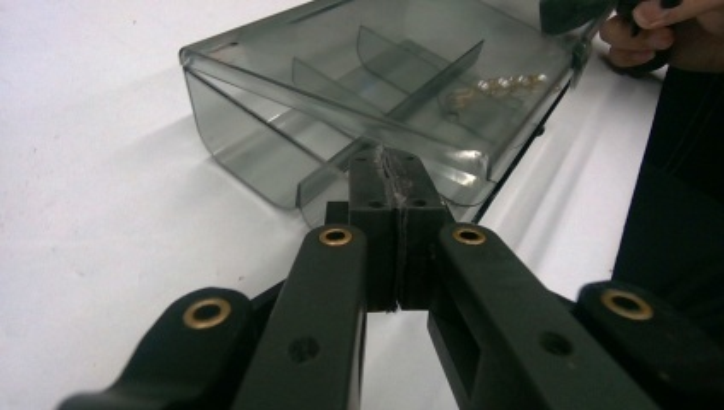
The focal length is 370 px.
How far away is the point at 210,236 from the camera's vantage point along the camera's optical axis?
0.494 feet

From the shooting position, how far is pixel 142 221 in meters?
0.15

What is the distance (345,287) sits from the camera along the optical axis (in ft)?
0.21

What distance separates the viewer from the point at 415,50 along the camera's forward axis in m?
0.27

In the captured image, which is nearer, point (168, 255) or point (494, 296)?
point (494, 296)

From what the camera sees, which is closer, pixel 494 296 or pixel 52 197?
pixel 494 296

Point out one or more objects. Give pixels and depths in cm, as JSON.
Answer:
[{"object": "box", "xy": [376, 103], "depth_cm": 22.3}]

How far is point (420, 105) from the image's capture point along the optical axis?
22.0 cm

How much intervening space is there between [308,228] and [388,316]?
5.1 cm

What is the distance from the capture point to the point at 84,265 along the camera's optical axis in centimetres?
13.4

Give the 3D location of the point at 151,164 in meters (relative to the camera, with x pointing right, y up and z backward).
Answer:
(-0.095, 0.018, -0.167)

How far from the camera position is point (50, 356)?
0.12m

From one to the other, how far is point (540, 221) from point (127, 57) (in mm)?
245

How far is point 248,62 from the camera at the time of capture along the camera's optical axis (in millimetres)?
171

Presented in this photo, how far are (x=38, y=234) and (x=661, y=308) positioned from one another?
0.19 metres

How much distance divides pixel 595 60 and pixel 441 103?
201 millimetres

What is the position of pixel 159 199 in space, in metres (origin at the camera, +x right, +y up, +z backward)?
(-0.086, 0.003, -0.157)

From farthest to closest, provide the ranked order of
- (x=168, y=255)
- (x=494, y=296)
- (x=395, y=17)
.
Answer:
(x=395, y=17), (x=168, y=255), (x=494, y=296)
